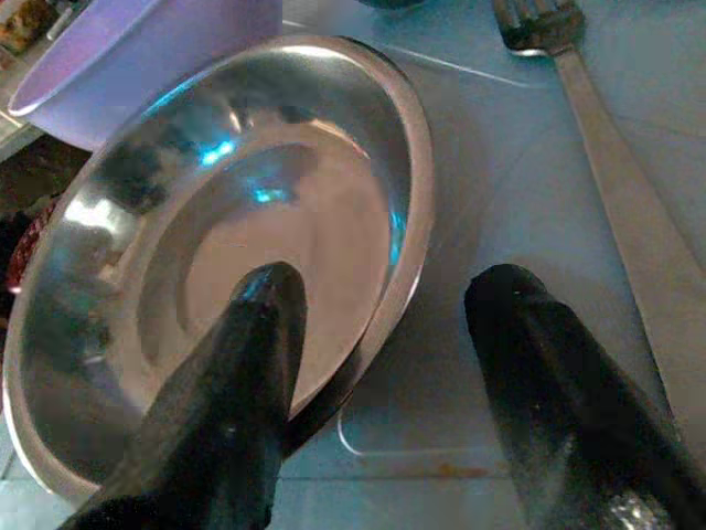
### Camera distance of the plate at column 221, row 275? Tell me briefly.
It's 6.4 inches away.

### the depth at the spot at column 288, row 199? Tell me briefly.
The spot at column 288, row 199 sits about 6.4 inches away.

### How far off is the spot at column 49, row 422 from whoever took this picture? Tell me briefly.
I'd estimate 5.3 inches.

